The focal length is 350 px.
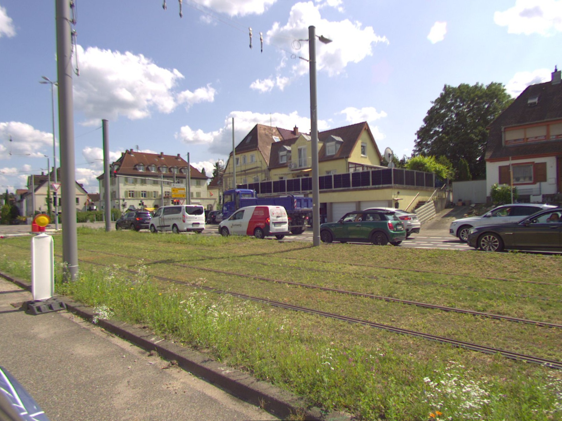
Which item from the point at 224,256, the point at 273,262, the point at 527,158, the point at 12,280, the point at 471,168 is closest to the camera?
the point at 12,280

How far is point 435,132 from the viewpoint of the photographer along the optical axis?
136ft

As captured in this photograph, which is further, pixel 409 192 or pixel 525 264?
pixel 409 192

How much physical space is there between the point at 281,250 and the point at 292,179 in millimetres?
25501

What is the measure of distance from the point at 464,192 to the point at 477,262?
21.8 meters

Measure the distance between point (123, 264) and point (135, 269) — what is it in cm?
164

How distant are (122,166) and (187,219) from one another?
65.4m

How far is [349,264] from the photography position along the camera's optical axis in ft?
33.9

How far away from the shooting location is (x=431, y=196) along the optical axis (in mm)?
30143

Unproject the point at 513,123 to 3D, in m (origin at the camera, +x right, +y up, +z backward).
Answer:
(18.10, 6.62, -27.00)

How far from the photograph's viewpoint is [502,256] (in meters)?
9.69

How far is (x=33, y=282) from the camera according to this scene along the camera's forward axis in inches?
309

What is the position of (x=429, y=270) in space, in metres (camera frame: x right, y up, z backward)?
(3.87, -1.52, -9.07)

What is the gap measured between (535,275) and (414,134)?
41.9 meters

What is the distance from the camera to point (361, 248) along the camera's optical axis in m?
12.7

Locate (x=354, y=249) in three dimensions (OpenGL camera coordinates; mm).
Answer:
(2686, -1375, -12697)

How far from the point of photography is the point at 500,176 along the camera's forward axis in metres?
25.8

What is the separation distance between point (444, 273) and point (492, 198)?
729 inches

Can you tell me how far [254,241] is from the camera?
55.6 feet

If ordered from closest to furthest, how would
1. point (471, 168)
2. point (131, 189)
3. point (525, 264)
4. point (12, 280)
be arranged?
1. point (12, 280)
2. point (525, 264)
3. point (471, 168)
4. point (131, 189)

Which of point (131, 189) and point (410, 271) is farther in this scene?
point (131, 189)

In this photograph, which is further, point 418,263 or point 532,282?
point 418,263

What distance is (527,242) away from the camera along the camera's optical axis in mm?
10393
